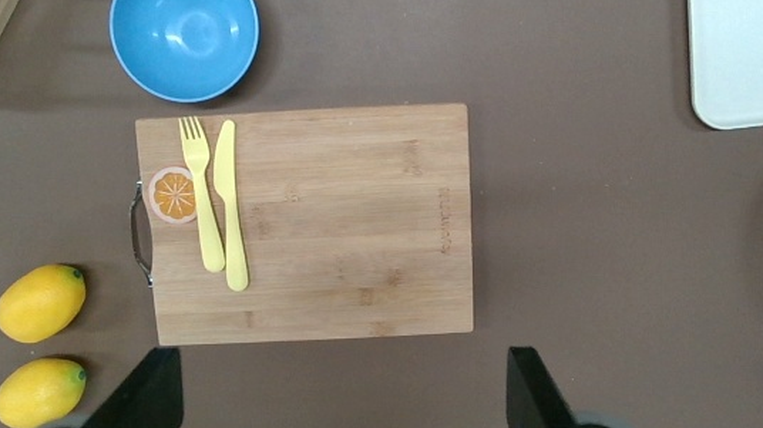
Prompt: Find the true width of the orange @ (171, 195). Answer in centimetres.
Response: 4.7 centimetres

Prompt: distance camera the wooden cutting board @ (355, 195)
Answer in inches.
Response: 21.7 inches

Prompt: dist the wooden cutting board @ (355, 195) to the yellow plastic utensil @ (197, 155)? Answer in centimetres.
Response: 16.0 centimetres

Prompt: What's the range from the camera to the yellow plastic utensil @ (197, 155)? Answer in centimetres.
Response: 54.2 centimetres

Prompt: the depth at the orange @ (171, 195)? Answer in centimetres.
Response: 54.9 centimetres

